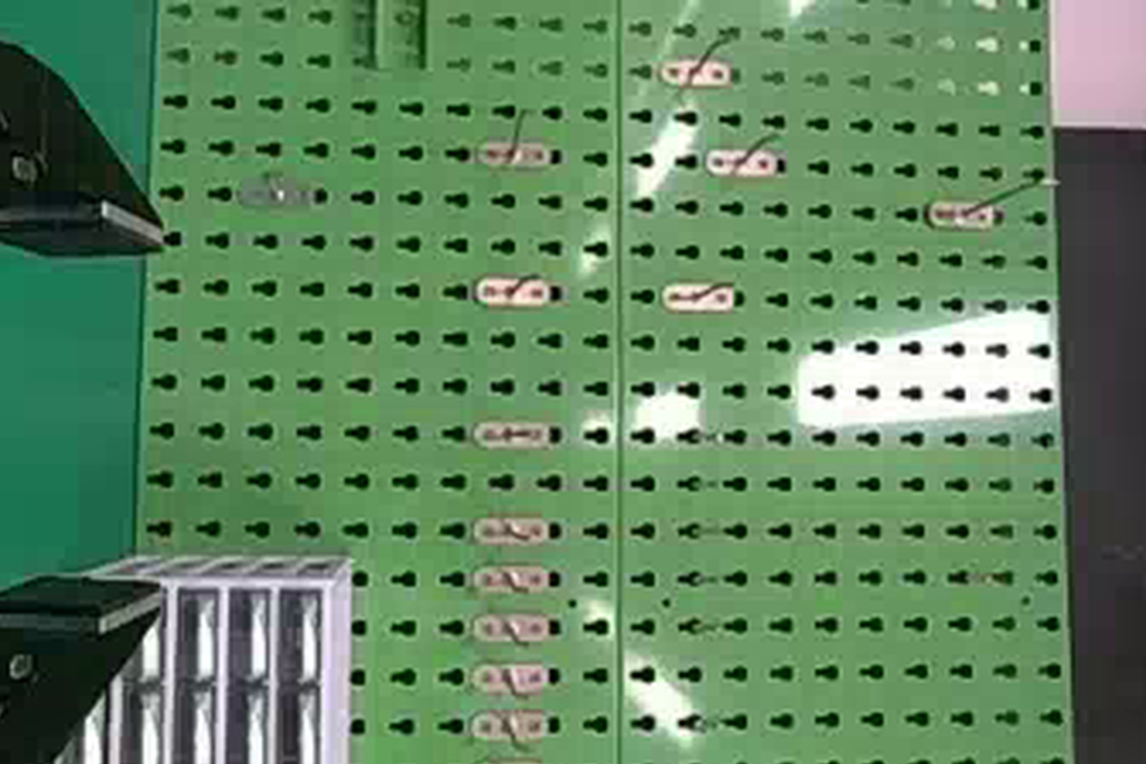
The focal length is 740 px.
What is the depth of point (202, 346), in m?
0.767
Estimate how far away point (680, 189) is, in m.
0.809
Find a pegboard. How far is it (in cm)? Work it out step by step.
Location: (741, 332)
Edges: (144, 409), (1055, 409)
Apparent size = 1055 − 144 = 911 px
Actual size ≈ 96.5 cm
Distance = focal length × actual size / apparent size = 740 × 96.5 / 911 = 78.4 cm
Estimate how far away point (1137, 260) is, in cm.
144.9
